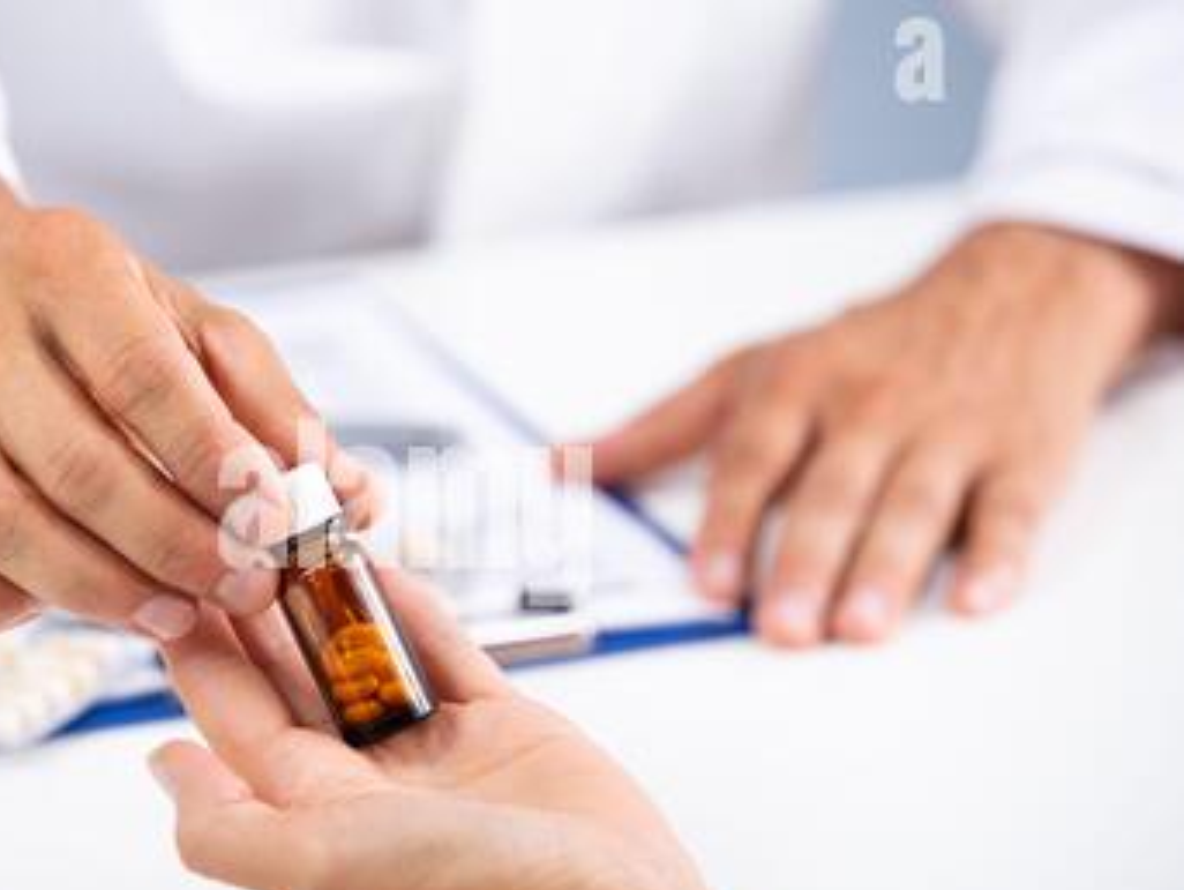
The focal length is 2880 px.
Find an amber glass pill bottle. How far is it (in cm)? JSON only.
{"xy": [344, 618], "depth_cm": 61.1}
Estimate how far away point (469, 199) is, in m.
0.937
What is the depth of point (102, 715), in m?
0.670
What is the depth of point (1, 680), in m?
0.667
